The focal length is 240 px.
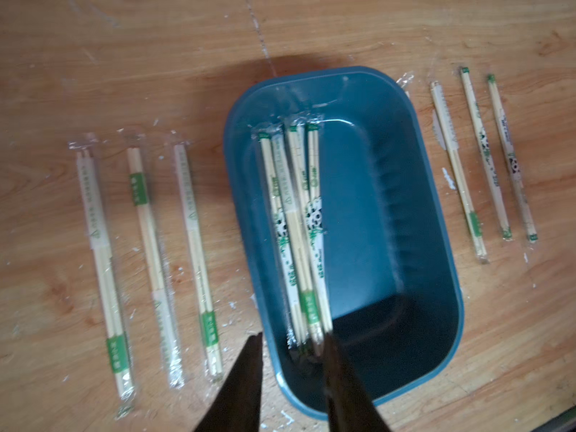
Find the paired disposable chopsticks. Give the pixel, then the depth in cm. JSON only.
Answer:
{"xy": [298, 231], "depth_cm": 23.5}

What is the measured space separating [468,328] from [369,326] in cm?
12.7

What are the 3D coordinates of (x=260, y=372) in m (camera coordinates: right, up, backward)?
(-0.010, -0.054, -0.090)

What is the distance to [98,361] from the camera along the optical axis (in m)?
0.21

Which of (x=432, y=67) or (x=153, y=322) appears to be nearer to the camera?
(x=153, y=322)

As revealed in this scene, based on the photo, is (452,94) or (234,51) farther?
(452,94)

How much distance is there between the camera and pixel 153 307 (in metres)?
0.22

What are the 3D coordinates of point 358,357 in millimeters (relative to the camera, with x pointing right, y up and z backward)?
(68, -128, -236)

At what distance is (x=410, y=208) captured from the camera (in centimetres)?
23.3

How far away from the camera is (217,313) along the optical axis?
22.9 cm

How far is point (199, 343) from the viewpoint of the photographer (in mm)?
225

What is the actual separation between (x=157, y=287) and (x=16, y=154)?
15.7 cm

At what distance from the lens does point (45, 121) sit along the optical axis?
20.8 centimetres

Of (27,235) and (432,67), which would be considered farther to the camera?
(432,67)

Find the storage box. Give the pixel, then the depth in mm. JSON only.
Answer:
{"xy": [426, 261], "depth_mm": 230}

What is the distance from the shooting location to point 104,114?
21.7cm

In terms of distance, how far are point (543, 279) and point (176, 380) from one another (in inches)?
17.08

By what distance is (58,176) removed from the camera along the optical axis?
8.18 inches

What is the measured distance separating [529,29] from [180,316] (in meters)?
0.54
